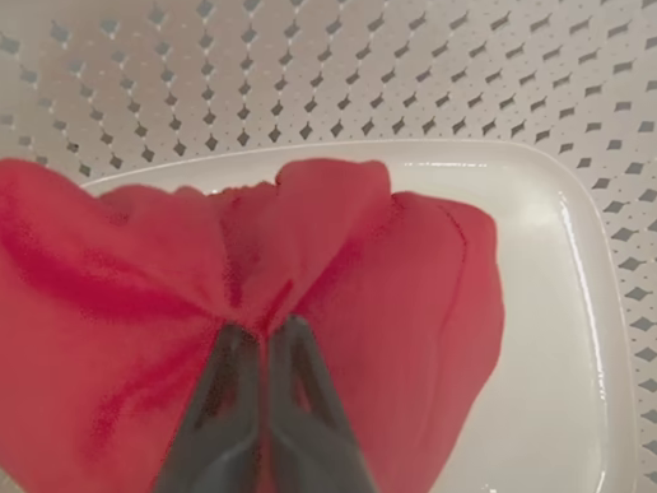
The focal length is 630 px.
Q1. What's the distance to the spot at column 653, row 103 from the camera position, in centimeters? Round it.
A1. 23 centimeters

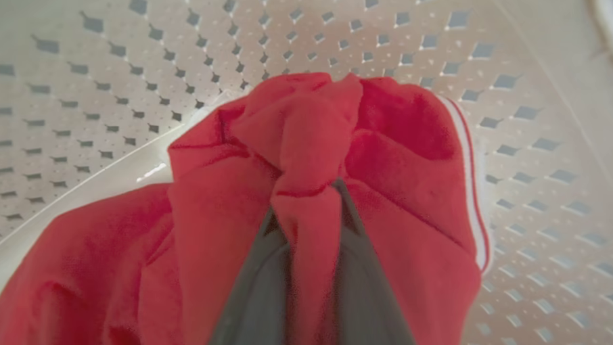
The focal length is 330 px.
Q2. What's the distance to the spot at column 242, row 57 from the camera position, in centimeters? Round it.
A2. 15 centimeters

